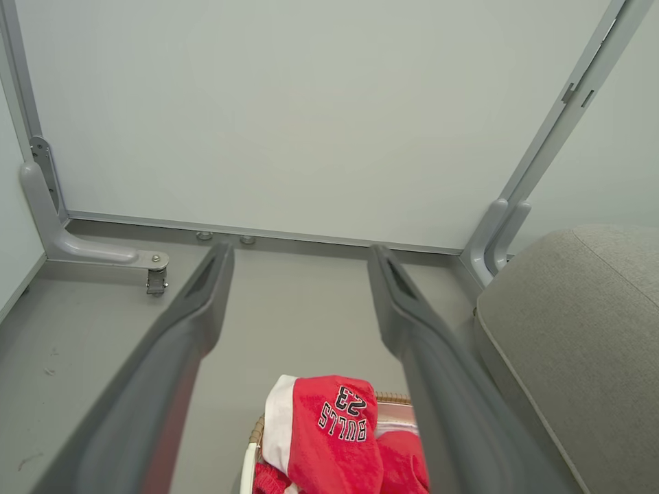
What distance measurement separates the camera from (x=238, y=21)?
54.1cm

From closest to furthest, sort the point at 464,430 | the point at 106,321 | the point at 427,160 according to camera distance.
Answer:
the point at 464,430 → the point at 106,321 → the point at 427,160

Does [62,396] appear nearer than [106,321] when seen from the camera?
Yes

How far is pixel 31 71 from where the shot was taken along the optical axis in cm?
51.6

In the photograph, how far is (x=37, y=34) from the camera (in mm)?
488

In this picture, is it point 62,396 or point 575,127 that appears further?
point 575,127

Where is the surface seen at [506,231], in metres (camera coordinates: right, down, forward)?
(0.458, -0.040, 0.908)

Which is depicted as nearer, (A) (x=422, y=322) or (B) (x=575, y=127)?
(A) (x=422, y=322)

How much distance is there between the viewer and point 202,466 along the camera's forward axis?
452mm

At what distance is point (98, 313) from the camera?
60.0 centimetres

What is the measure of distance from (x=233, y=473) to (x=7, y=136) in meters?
0.610

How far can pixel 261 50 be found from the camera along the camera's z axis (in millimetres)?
574

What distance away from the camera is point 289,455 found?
0.363 m

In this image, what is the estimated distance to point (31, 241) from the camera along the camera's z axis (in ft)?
1.717

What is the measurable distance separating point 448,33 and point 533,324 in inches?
20.41

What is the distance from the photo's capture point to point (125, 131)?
608 millimetres

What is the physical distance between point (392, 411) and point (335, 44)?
0.603 m

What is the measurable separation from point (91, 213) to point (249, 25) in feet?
1.716

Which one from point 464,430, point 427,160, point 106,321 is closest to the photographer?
point 464,430

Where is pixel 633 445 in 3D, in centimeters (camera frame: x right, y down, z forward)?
(36.4, 23.7, 40.0)

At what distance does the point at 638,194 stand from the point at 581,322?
65.8 centimetres

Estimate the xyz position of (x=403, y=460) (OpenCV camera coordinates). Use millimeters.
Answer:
(91, 260, 400)

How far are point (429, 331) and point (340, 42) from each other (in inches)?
24.90
